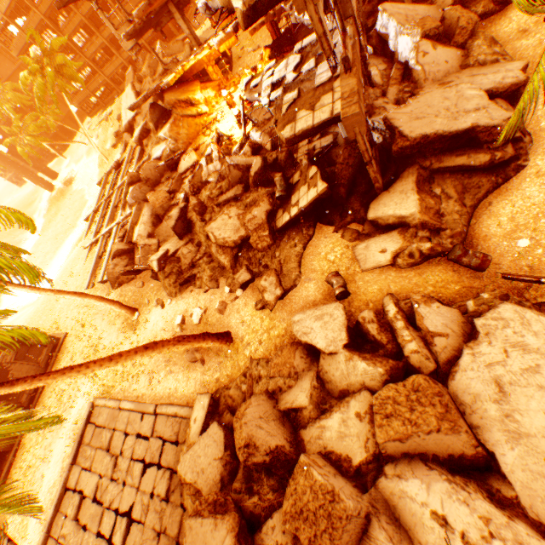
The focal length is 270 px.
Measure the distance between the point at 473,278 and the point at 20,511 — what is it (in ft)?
40.7

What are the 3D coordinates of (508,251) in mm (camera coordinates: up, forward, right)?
(591, 7723, 6697)

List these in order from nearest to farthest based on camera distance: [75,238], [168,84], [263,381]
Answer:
1. [263,381]
2. [168,84]
3. [75,238]

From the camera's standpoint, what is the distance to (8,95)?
44906 mm

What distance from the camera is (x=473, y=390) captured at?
5.74 meters

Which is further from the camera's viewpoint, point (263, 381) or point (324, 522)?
point (263, 381)

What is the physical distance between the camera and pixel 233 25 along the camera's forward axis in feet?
45.2

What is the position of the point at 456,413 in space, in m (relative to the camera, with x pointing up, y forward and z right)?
(-2.63, 5.09, 3.43)

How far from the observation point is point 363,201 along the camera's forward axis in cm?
1001

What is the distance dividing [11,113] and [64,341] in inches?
1970

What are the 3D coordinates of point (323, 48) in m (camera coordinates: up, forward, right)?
(4.52, 5.51, 1.02)

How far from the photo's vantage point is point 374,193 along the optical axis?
9766 mm

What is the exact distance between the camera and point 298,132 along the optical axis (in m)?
7.61

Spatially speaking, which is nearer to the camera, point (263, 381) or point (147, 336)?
point (263, 381)

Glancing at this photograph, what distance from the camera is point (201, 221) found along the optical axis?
1251 cm

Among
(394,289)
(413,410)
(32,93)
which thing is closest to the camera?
(413,410)

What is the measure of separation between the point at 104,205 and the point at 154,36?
29.4m

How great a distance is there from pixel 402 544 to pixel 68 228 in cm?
4997

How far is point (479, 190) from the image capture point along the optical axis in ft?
27.3

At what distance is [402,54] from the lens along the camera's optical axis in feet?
36.5

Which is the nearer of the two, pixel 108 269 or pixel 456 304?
pixel 456 304

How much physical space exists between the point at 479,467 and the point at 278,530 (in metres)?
4.14

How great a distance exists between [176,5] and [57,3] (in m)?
6.77
